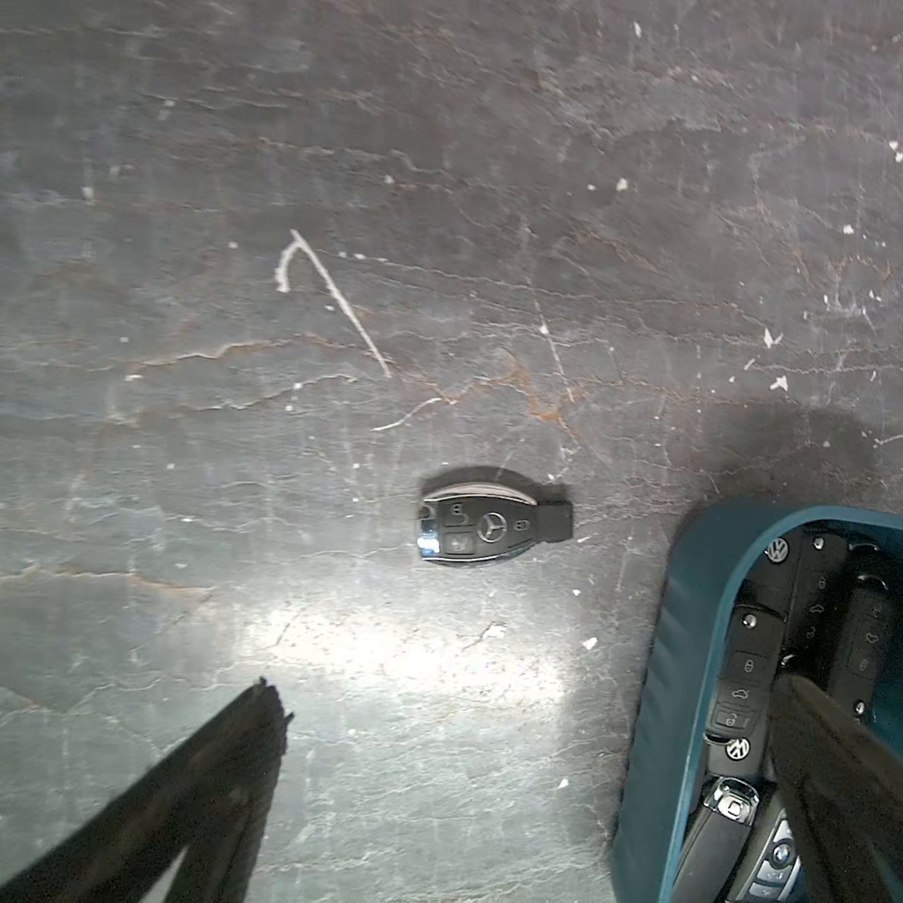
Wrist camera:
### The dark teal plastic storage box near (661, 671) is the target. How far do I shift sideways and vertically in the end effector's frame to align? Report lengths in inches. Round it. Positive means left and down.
[-3, 5]

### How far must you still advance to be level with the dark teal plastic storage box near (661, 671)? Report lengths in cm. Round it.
11

